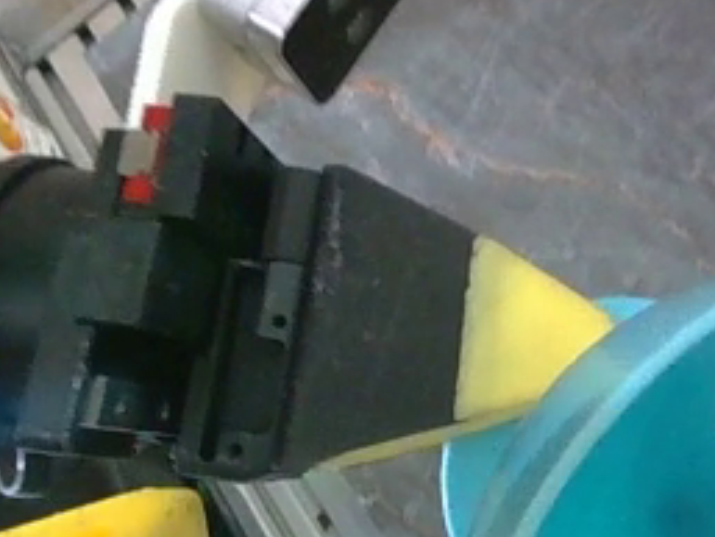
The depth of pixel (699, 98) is 46 centimetres.
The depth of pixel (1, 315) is 23 centimetres.
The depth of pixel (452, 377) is 21 centimetres.
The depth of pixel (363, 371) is 21 centimetres.
